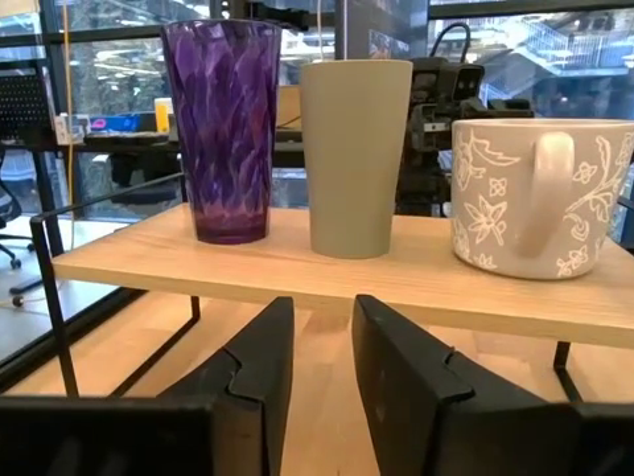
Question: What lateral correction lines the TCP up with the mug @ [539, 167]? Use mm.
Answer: Right by 119 mm.

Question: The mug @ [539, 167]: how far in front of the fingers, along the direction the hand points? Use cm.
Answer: 12.2 cm.

